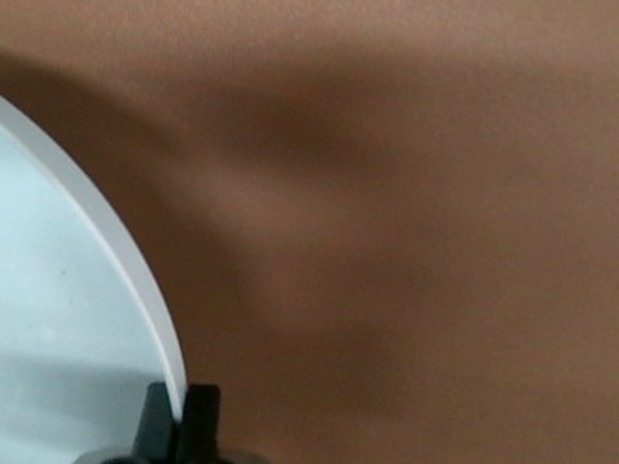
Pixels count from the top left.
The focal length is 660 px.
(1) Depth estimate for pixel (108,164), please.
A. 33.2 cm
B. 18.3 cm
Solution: B
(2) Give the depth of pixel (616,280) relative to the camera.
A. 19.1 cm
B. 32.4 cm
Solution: A
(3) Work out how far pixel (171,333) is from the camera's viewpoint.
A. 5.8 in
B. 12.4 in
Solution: A
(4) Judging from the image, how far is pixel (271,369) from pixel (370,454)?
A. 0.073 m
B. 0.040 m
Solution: B
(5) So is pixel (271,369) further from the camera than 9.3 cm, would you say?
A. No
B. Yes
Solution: B
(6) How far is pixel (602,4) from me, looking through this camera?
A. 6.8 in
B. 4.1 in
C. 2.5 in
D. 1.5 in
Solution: A
